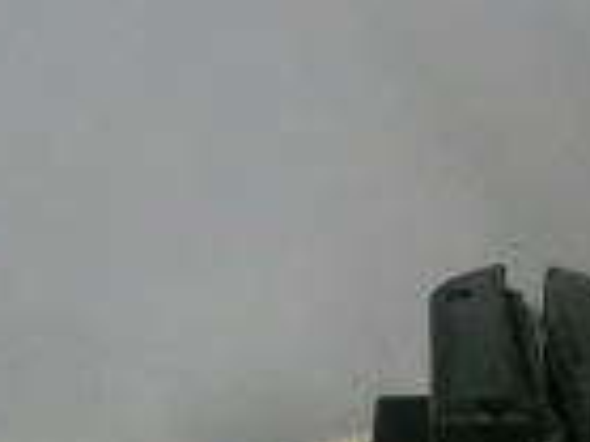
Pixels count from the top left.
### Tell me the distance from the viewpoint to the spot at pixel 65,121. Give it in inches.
About 6.9in

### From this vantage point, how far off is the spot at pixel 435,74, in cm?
About 16.7cm

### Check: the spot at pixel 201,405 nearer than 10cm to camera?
No

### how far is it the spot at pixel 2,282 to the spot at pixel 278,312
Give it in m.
About 0.047m

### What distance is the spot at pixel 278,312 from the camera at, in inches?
About 5.9in

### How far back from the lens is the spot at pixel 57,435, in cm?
About 14.5cm

